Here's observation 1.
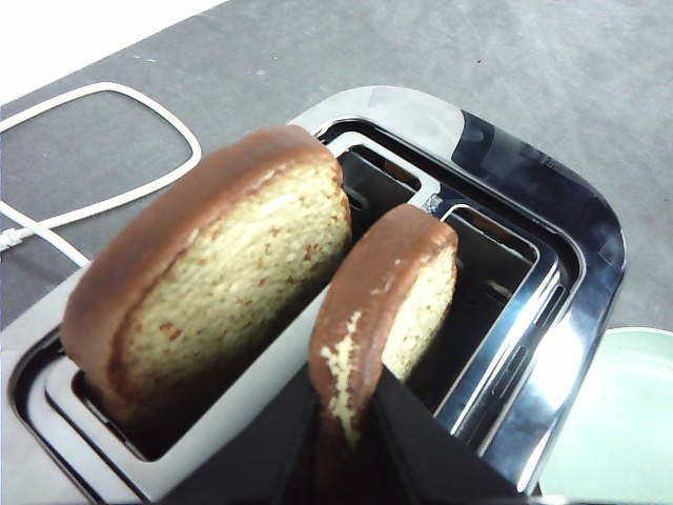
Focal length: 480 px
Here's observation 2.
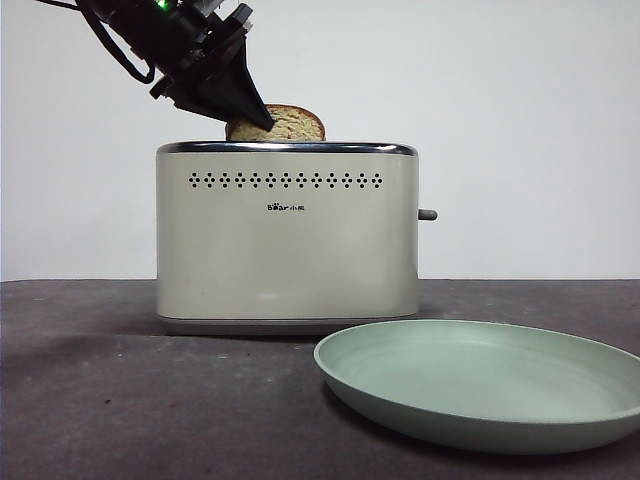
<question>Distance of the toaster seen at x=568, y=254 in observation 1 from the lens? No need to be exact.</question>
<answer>18 centimeters</answer>
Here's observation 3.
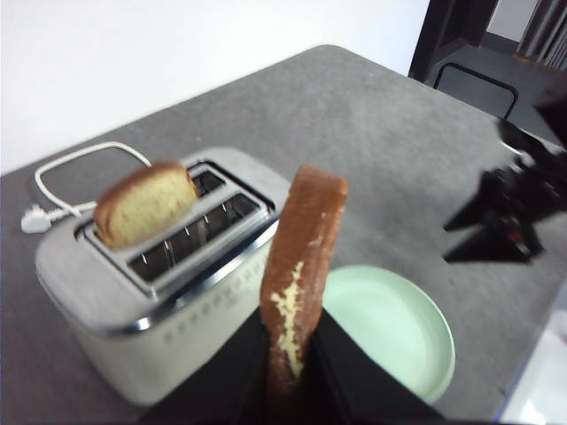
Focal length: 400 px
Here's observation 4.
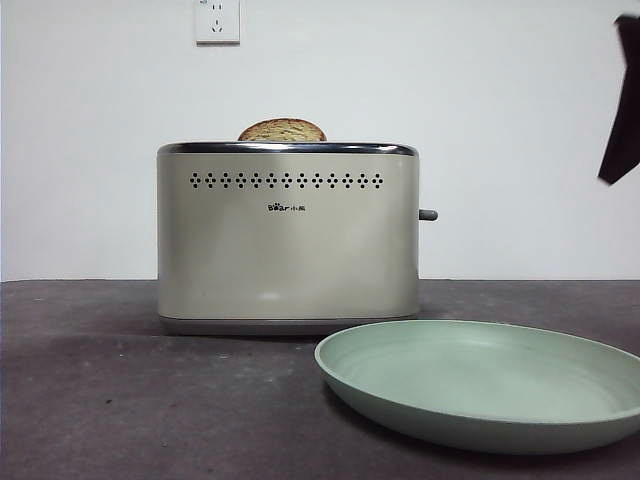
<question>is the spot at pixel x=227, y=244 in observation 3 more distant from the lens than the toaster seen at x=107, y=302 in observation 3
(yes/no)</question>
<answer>yes</answer>
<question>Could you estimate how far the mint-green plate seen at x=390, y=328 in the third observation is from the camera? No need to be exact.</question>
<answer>55 centimeters</answer>
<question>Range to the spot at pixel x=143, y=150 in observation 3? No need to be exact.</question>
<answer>76 centimeters</answer>
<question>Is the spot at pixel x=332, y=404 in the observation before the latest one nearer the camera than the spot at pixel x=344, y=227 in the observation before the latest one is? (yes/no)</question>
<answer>yes</answer>
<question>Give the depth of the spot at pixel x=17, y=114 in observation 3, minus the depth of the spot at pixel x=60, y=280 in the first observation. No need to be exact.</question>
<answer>29 centimeters</answer>
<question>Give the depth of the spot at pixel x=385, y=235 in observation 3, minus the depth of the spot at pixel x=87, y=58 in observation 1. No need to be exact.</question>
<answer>16 centimeters</answer>
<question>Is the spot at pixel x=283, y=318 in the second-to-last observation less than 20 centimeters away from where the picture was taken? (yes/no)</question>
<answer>yes</answer>
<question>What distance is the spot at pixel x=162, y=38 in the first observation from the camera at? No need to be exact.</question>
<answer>55 centimeters</answer>
